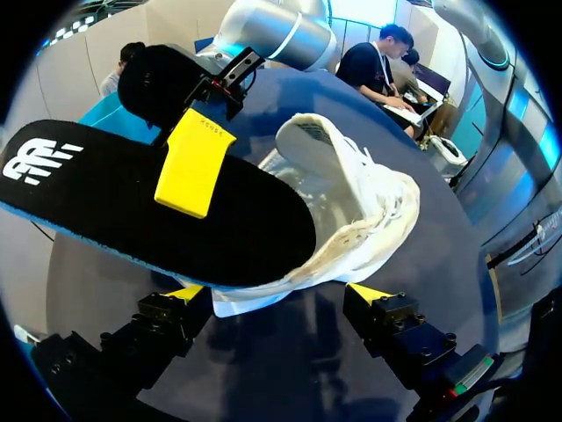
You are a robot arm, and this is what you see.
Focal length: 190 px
Q1. If you stretched a string from pixel (213, 148) straight to the insole located at (124, 202), how long would it be? Tell me briefly.
A1. That's roughly 1.6 inches.

Q2. How distant is pixel (208, 112) from pixel (128, 264)? Tell me briefly.
A2. Approximately 9.1 inches.

Q3. Quick one: the insole located at (124, 202) or pixel (369, 310), which is farther out from the camera? Tell me briefly.
A3. Pixel (369, 310) is deeper.

